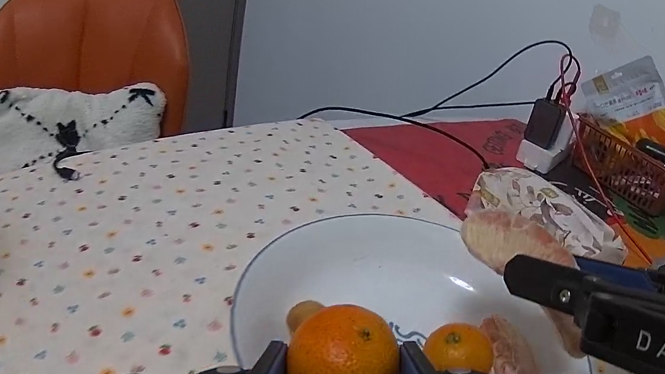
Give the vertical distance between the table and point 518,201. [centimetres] ~4.8 cm
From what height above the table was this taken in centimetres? ~19.8 cm
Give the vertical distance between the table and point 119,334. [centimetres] ~0.0 cm
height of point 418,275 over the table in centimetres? ~1.6 cm
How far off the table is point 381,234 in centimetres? ~3.3 cm
